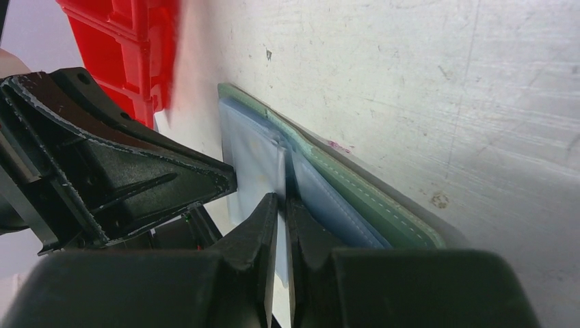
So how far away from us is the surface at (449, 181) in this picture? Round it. Approximately 7 centimetres.
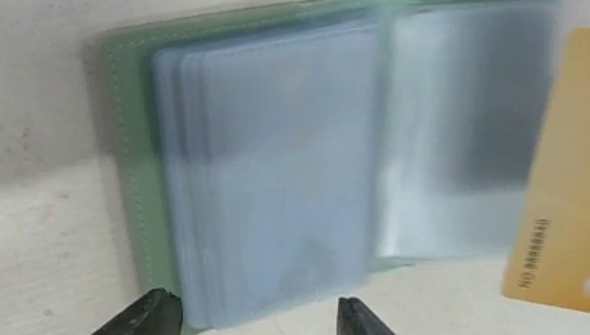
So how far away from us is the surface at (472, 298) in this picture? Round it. Approximately 30 centimetres.
